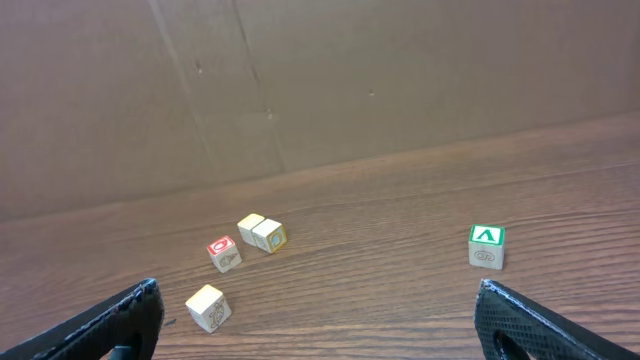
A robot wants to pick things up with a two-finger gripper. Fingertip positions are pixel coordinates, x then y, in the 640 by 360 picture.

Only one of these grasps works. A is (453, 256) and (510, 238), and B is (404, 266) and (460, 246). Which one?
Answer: A

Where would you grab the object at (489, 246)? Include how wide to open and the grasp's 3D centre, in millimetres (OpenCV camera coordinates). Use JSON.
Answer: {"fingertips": [[459, 248], [516, 257]], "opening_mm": 52, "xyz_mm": [173, 76, 327]}

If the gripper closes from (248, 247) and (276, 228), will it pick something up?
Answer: Yes

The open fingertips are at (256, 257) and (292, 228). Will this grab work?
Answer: Yes

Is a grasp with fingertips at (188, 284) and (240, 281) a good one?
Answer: No

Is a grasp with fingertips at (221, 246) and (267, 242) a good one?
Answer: No

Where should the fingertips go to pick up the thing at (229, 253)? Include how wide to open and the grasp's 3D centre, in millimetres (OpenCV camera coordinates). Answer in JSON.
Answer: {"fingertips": [[207, 270], [244, 248]], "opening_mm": 53, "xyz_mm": [-119, 106, 426]}

